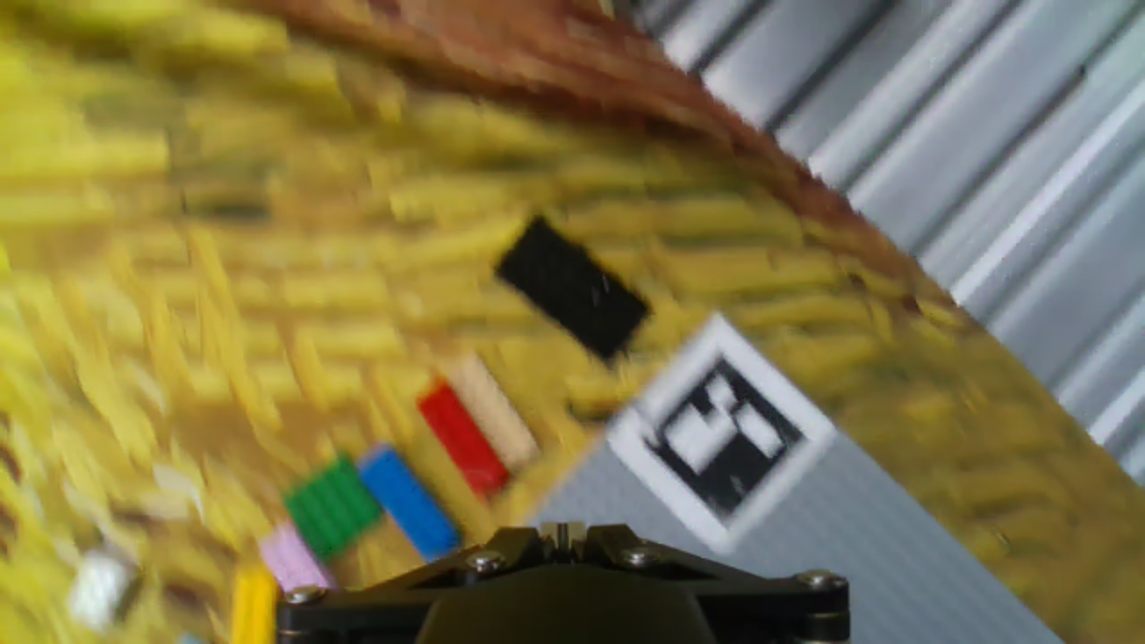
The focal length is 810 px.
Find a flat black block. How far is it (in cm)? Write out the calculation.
Position in the image: (571, 285)
Edges: (515, 241), (632, 335)
Apparent size = √((632 - 515)² + (335 - 241)²) = 150 px
True size ≈ 6.3 cm
Depth = focal length × true size / apparent size = 810 × 6.3 / 150 = 34.0 cm
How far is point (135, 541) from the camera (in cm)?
34.0
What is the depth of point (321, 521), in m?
0.336
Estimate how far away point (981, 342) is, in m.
0.334
